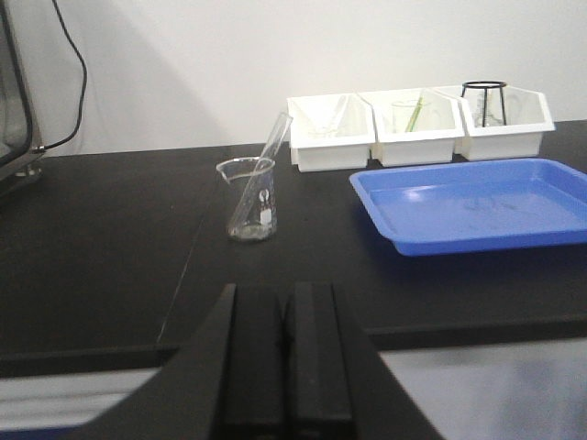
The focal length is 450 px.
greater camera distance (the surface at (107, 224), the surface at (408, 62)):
The surface at (408, 62).
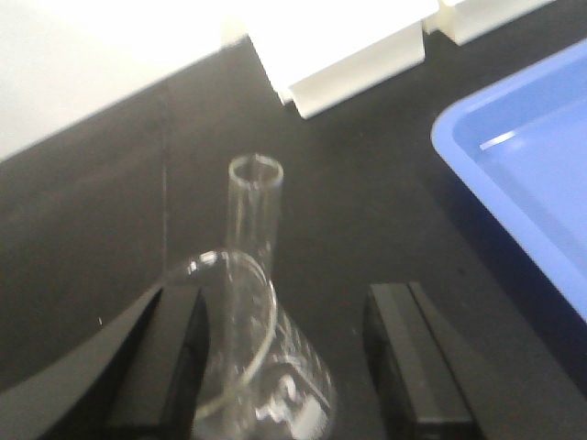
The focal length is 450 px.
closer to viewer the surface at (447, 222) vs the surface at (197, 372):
The surface at (197, 372).
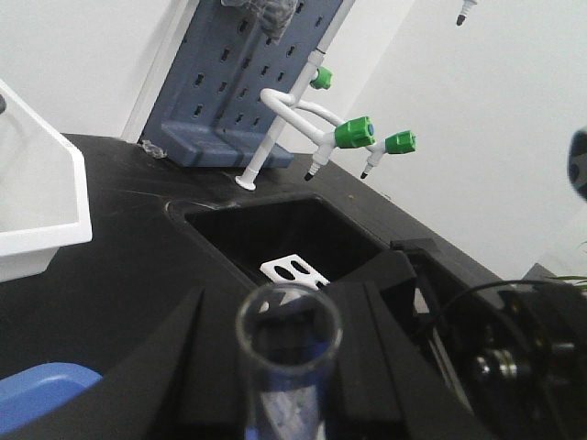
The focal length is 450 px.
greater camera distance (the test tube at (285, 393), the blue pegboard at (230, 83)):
The blue pegboard.
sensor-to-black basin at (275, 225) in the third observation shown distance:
834 millimetres.
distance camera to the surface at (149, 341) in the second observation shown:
93 millimetres.
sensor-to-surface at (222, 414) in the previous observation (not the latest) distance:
189 millimetres.
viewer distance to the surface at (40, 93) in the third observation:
647 millimetres.
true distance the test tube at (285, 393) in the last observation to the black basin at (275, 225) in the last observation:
752 millimetres.
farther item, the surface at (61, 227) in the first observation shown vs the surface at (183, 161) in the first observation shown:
The surface at (183, 161) in the first observation shown.
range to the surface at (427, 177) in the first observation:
734 millimetres.
